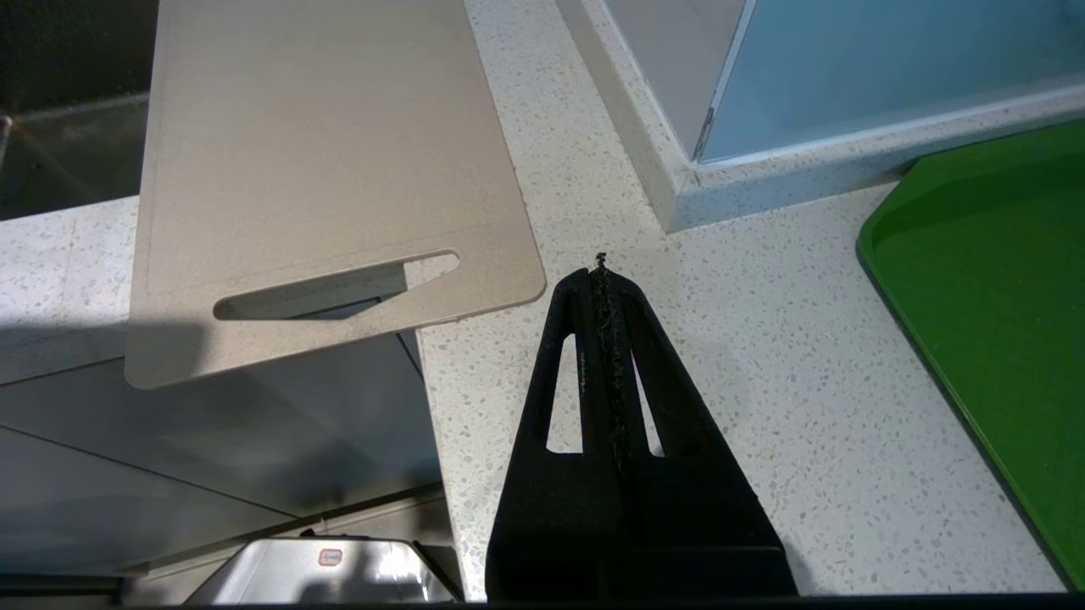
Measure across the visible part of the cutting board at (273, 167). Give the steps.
Physical span ≈ 24.4 cm
Opposite edges: (141, 198), (497, 117)
Span in pixels = √((497 - 141)² + (198 - 117)²) = 365 px
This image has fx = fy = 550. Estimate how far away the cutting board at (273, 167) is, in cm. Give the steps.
Depth = focal length × physical span / span in pixels = 550 × 24.4 / 365 = 36.8 cm
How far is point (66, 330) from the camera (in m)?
0.349
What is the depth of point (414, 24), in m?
0.427
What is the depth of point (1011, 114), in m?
0.382
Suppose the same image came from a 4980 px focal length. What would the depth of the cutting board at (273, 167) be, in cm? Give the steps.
Depth = focal length × physical span / span in pixels = 4980 × 24.4 / 365 = 332.9 cm
